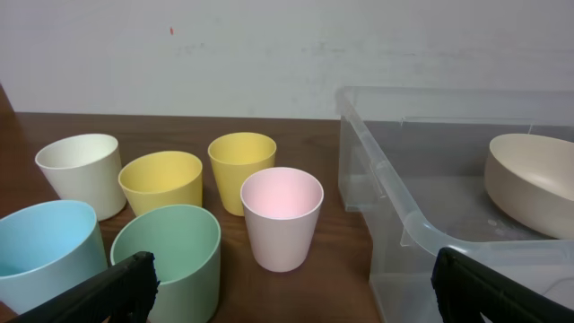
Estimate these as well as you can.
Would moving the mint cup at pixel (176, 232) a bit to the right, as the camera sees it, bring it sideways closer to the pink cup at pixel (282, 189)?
yes

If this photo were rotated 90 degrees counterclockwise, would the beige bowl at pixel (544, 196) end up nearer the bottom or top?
top

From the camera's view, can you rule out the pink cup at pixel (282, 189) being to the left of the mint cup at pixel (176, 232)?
yes

